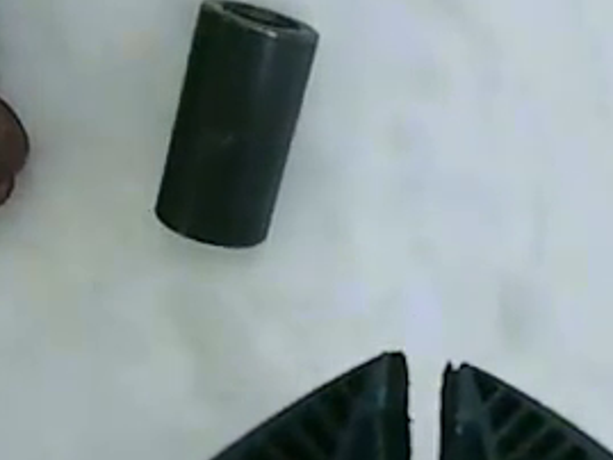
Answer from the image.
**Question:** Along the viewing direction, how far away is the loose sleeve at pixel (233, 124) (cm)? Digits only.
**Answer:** 15.1

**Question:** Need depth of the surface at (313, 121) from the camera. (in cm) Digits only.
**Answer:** 16.5

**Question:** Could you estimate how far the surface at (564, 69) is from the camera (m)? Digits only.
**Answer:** 0.155

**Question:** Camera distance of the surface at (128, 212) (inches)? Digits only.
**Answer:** 7.0

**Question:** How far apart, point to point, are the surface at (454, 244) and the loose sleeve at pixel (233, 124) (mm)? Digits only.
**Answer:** 42

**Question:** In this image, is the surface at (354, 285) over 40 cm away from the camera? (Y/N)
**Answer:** N.

